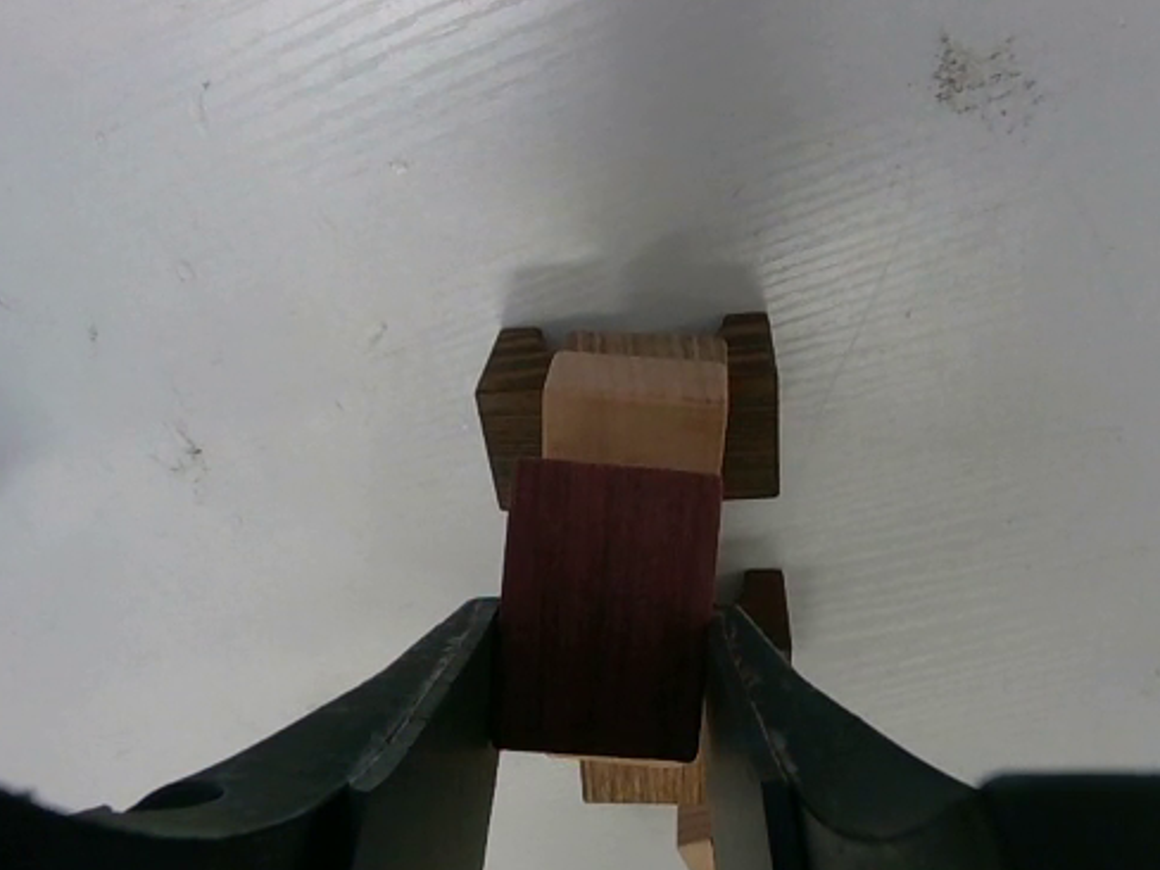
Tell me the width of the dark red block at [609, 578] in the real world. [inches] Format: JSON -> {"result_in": 1.2}
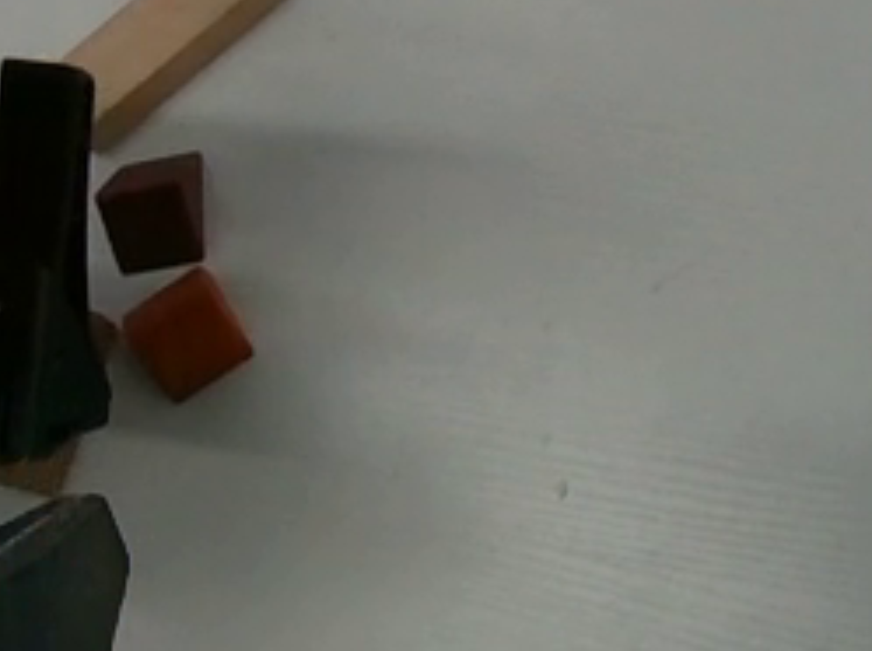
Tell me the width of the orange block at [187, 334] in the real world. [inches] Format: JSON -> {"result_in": 1.3}
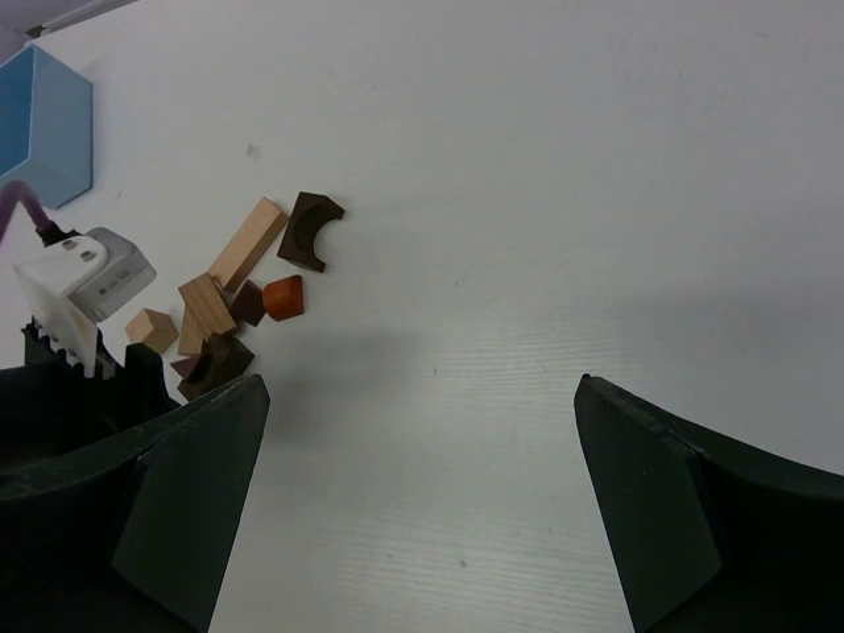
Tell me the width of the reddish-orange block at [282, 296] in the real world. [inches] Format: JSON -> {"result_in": 1.4}
